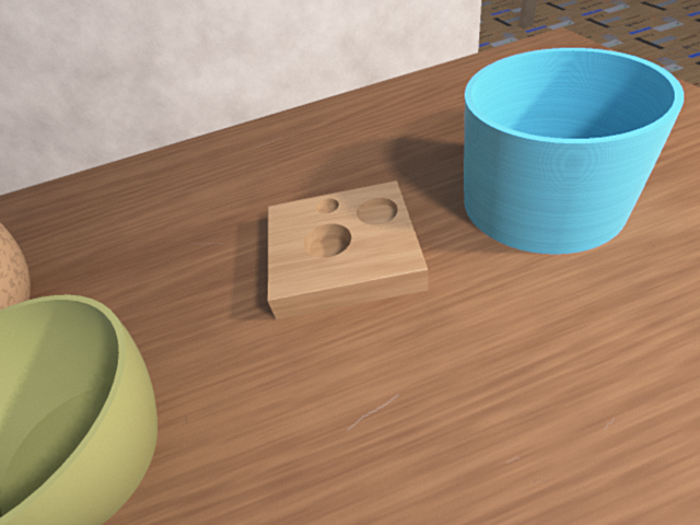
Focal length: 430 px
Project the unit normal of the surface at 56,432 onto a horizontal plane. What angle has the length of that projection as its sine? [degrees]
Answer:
0
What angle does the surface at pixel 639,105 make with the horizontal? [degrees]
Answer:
88
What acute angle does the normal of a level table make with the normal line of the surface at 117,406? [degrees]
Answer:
88
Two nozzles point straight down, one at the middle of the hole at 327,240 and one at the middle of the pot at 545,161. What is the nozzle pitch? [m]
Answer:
0.185
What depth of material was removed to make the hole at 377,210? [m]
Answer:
0.008
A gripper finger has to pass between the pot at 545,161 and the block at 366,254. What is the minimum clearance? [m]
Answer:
0.051
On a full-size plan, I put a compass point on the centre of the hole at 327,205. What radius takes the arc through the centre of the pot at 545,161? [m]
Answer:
0.180
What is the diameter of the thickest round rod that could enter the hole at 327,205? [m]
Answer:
0.020
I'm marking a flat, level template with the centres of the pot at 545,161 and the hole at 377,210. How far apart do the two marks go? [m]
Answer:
0.140
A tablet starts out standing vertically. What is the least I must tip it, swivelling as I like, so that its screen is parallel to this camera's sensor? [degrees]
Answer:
46
